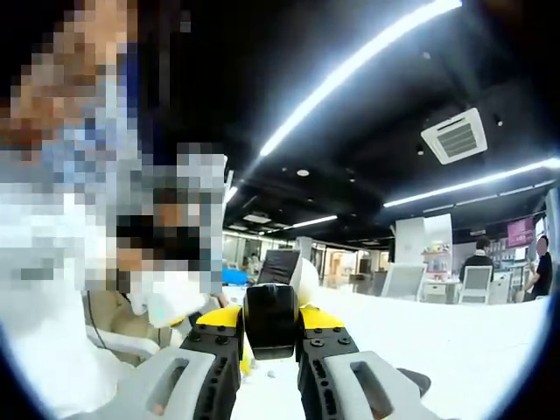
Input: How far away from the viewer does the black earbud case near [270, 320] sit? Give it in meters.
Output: Somewhere near 0.093 m.
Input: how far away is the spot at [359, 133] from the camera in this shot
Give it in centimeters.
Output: Somewhere near 213.1 cm.
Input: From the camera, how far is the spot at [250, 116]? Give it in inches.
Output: It's 89.2 in away.
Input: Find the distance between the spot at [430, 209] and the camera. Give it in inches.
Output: 144.8 in from the camera.
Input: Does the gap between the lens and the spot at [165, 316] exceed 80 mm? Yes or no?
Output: yes
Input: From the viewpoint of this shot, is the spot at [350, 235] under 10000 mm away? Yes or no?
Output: yes
